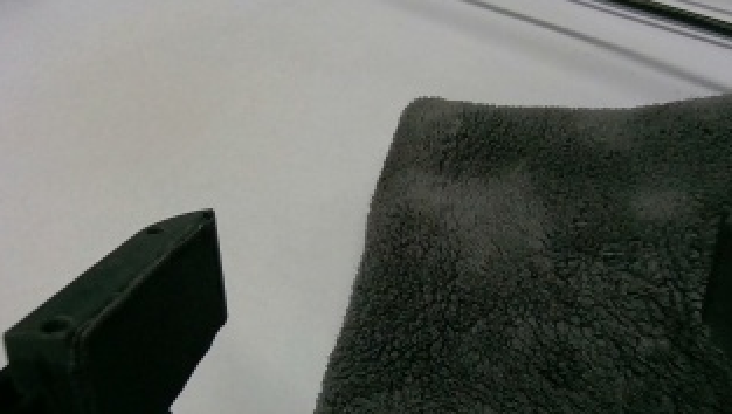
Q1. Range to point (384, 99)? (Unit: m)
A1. Maybe 0.207 m.

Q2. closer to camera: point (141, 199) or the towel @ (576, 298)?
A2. The nearer one is the towel @ (576, 298).

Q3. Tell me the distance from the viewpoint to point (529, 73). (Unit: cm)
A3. Around 19.3 cm.

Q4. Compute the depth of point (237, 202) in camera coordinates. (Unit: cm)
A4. The camera is 19.7 cm from point (237, 202).

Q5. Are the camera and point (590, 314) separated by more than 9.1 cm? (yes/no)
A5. Yes.

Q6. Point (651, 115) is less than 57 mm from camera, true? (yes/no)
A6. No.

